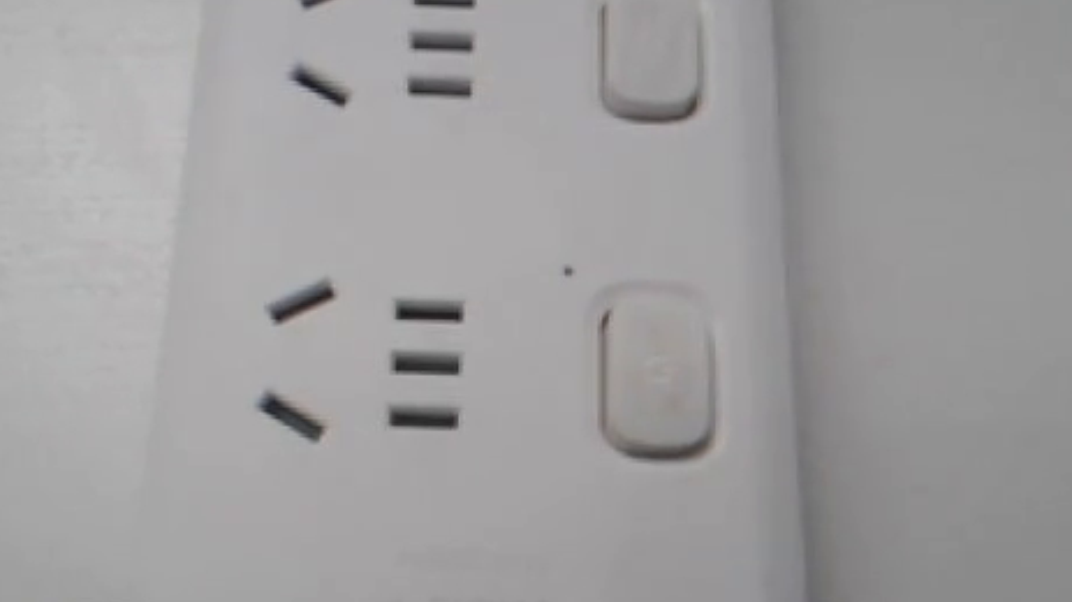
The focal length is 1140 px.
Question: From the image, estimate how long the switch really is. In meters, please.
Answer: About 0.019 m.

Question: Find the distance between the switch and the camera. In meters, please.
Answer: About 0.122 m.

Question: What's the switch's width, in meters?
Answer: About 0.012 m.

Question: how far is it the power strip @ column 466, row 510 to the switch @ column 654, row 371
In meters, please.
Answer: About 0.025 m.

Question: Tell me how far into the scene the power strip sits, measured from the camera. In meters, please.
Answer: About 0.116 m.

